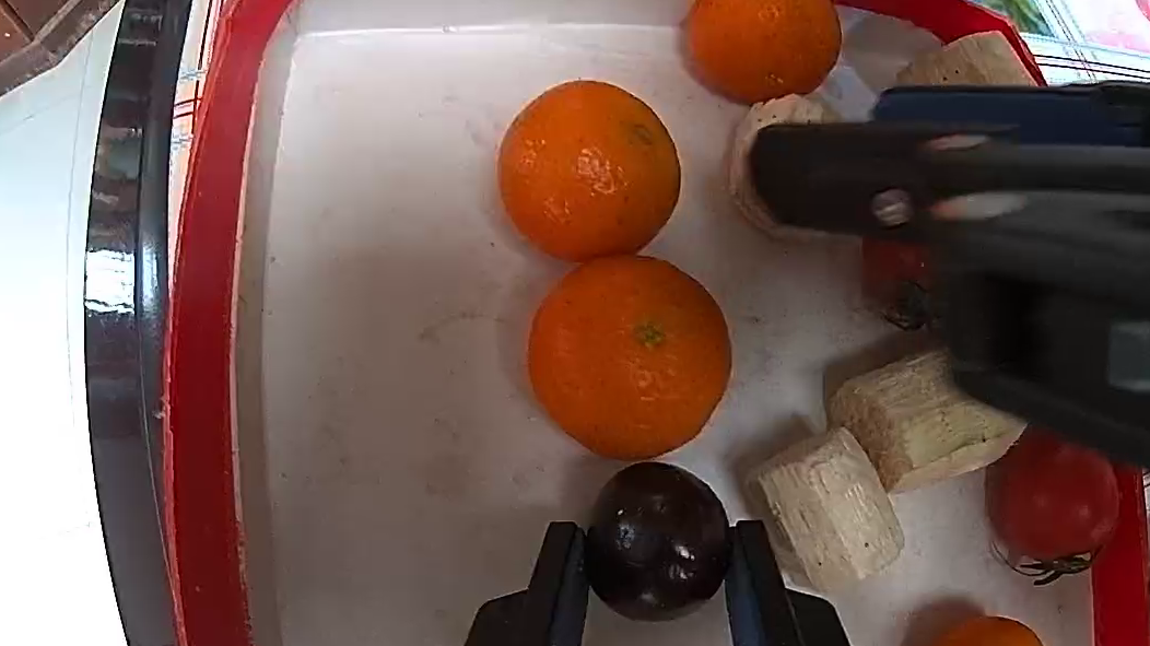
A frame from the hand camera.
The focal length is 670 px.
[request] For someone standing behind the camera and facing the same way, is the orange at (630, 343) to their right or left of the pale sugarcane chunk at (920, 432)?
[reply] left
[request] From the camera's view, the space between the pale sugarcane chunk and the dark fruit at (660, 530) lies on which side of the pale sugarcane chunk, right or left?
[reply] left
